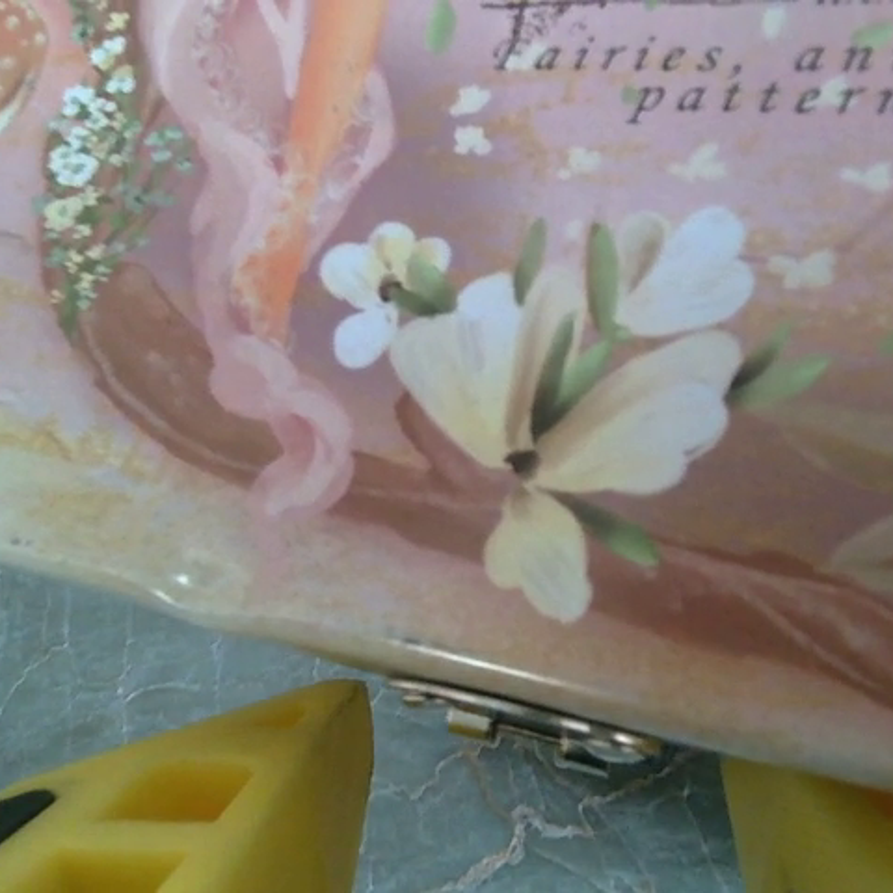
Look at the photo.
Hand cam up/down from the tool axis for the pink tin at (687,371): up
